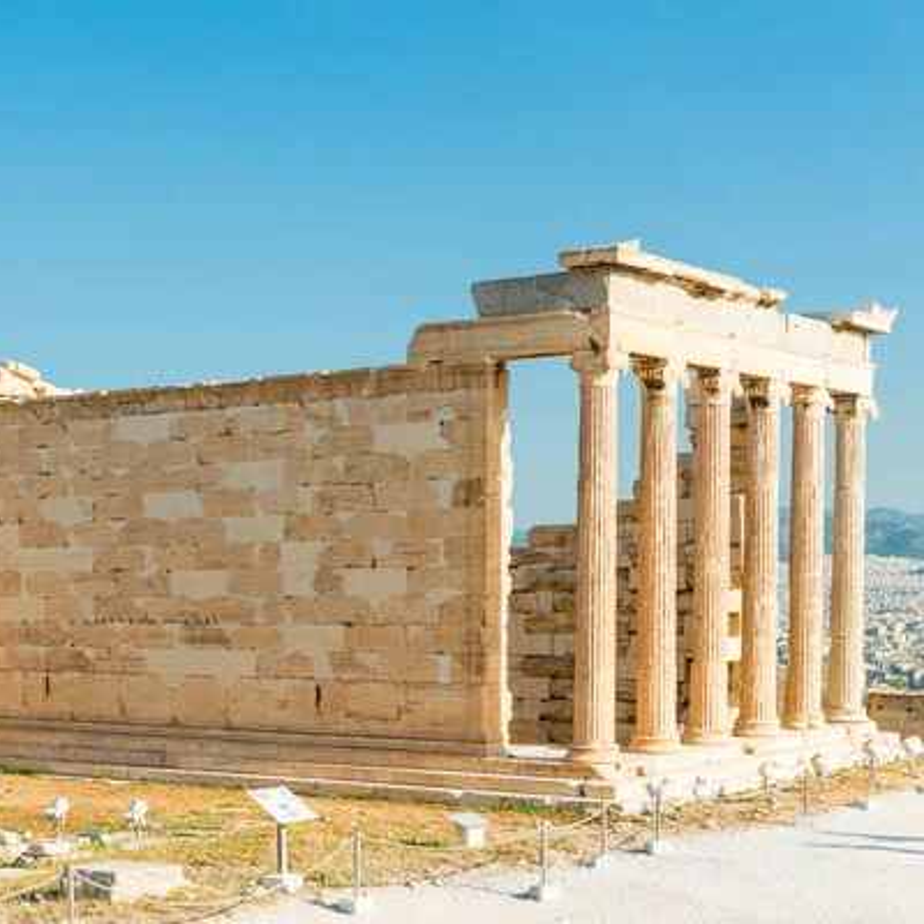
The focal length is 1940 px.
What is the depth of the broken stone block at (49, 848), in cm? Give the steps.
Edge pixels: (28, 846), (71, 849)
Actual size ≈ 37.2 cm
Size in the image = √((71 - 28)² + (849 - 846)²) = 43 px
Distance = focal length × actual size / size in the image = 1940 × 37.2 / 43 = 1678.3 cm
